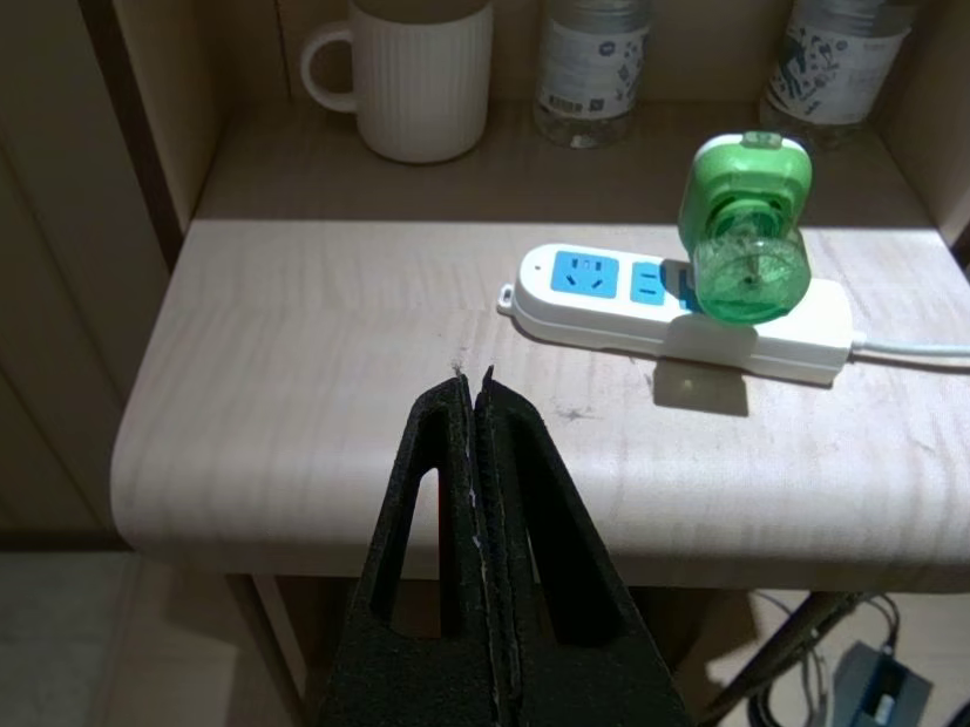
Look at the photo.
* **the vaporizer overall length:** 8.3 cm
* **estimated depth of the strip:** 38.9 cm
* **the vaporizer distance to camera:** 32.6 cm
